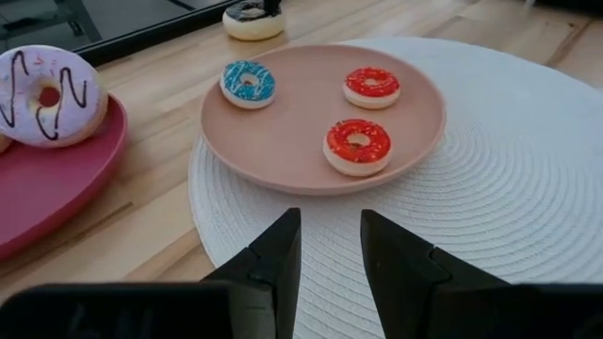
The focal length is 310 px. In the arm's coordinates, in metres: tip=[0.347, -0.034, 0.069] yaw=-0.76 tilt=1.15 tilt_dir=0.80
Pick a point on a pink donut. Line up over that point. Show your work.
Pink donut: at (39, 66)
Where the gripper would land: (320, 311)
Offset right in the picture ≈ -0.219 m
Offset up in the picture ≈ 0.165 m
Picture right, in the arm's axes = (cos(yaw), sin(yaw)) = (cos(-0.76), sin(-0.76)) = (0.725, -0.689)
Picture up, in the arm's axes = (-sin(yaw), cos(yaw)) = (0.689, 0.725)
Move = offset right × picture right + offset up × picture up = -0.219 × (0.725, -0.689) + 0.165 × (0.689, 0.725) = (-0.045, 0.271) m
New position = tip + move = (0.347, -0.034) + (-0.045, 0.271) = (0.302, 0.237) m
Length of the move = √((-0.045)² + 0.271²) = 0.275 m
Lined up before moving (within 0.02 m)? 0.275 ≥ 0.02, so no
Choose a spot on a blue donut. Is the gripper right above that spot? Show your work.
Blue donut: at (254, 92)
Where the gripper would land: (320, 311)
Offset right in the picture ≈ -0.052 m
Offset up in the picture ≈ 0.174 m
Picture right, in the arm's axes = (cos(yaw), sin(yaw)) = (cos(-0.76), sin(-0.76)) = (0.725, -0.689)
Picture up, in the arm's axes = (-sin(yaw), cos(yaw)) = (0.689, 0.725)
Move = offset right × picture right + offset up × picture up = -0.052 × (0.725, -0.689) + 0.174 × (0.689, 0.725) = (0.082, 0.162) m
New position = tip + move = (0.347, -0.034) + (0.082, 0.162) = (0.429, 0.128) m
Length of the move = √(0.082² + 0.162²) = 0.182 m
Lined up (within 0.02 m)? 0.182 ≥ 0.02, so no
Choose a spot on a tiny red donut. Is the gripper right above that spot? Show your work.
Tiny red donut: at (367, 153)
Where the gripper would land: (320, 311)
Offset right in the picture ≈ 0.035 m
Offset up in the picture ≈ 0.095 m
Picture right, in the arm's axes = (cos(yaw), sin(yaw)) = (cos(-0.76), sin(-0.76)) = (0.725, -0.689)
Picture up, in the arm's axes = (-sin(yaw), cos(yaw)) = (0.689, 0.725)
Move = offset right × picture right + offset up × picture up = 0.035 × (0.725, -0.689) + 0.095 × (0.689, 0.725) = (0.091, 0.045) m
New position = tip + move = (0.347, -0.034) + (0.091, 0.045) = (0.438, 0.011) m
Length of the move = √(0.091² + 0.045²) = 0.102 m
Lined up (within 0.02 m)? 0.102 ≥ 0.02, so no
